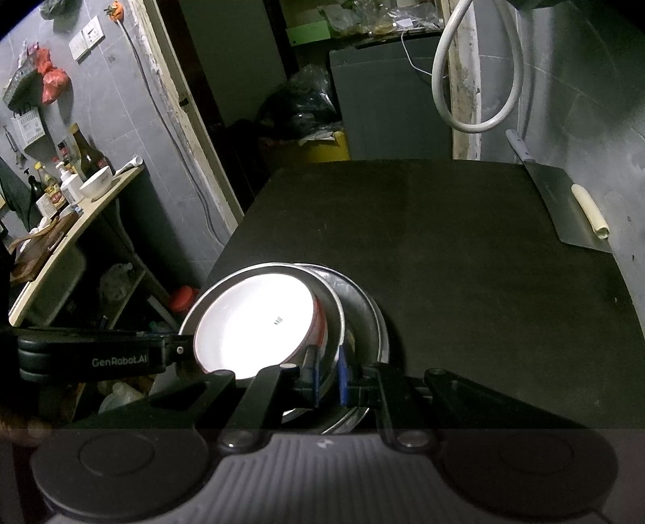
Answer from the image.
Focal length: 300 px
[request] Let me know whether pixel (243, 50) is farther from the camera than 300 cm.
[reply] No.
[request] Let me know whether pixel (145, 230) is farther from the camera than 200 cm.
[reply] No.
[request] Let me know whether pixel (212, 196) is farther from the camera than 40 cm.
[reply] Yes.
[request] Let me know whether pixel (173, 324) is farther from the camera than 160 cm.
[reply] No.
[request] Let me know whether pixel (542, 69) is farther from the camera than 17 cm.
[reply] Yes.
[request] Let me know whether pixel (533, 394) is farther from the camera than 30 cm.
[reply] No.
